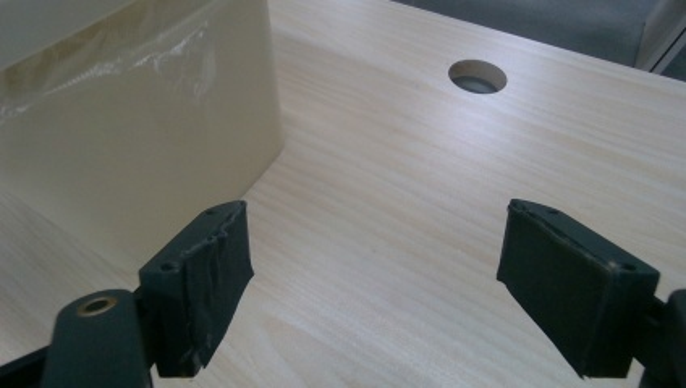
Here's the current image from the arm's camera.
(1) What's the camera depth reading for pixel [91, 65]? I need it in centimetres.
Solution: ~11.2 cm
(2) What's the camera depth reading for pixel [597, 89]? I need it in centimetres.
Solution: ~29.0 cm
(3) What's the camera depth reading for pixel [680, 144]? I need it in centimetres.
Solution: ~25.4 cm
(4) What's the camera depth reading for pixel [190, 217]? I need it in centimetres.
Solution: ~19.3 cm
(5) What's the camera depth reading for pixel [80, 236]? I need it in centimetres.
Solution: ~16.5 cm
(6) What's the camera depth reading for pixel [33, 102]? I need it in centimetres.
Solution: ~10.5 cm
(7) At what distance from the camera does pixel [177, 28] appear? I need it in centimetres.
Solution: ~13.0 cm
